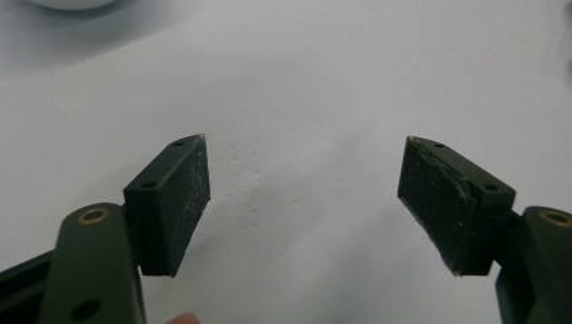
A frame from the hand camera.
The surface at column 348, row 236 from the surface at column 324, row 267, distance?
About 1.7 centimeters.
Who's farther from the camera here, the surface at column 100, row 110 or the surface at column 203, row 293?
The surface at column 100, row 110.
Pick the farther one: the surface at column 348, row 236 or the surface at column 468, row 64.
The surface at column 468, row 64.
